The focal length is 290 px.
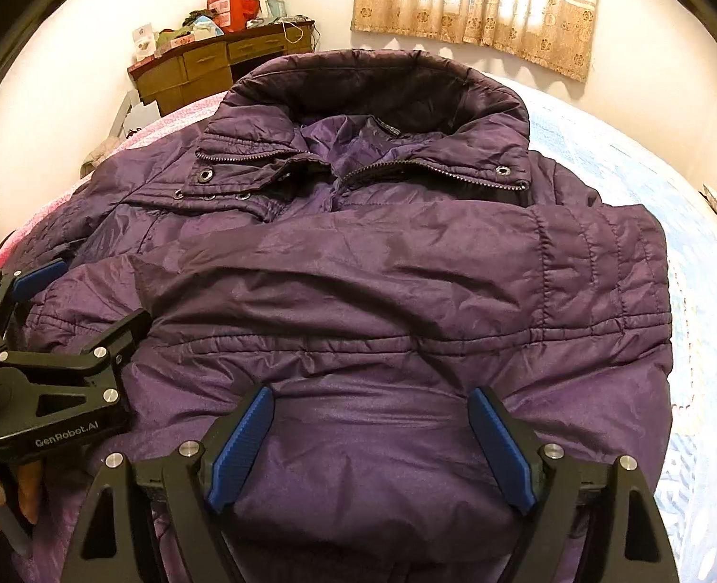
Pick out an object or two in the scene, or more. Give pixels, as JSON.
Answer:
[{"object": "pale blue sheet", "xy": [656, 208]}]

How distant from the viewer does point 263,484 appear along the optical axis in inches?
3.04

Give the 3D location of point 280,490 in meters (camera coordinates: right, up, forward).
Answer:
(-0.027, -0.064, 0.077)

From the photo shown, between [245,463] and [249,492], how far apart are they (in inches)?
0.53

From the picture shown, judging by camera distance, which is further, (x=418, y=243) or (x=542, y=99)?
(x=542, y=99)

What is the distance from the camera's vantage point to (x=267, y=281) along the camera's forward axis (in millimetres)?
110

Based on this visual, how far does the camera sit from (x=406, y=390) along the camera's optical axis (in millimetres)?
102

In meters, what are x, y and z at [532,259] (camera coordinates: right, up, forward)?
(0.066, 0.013, 0.097)

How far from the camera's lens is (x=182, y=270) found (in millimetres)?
120

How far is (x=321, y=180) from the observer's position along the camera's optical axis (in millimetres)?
171

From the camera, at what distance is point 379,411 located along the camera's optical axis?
0.099m

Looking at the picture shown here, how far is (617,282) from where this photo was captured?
9.2cm

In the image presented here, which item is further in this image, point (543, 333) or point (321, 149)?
point (321, 149)

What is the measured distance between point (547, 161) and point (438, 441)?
0.221 meters

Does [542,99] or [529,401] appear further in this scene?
[542,99]

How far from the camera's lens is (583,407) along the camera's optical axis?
84mm

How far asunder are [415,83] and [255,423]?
0.925ft

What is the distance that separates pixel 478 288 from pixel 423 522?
84 millimetres
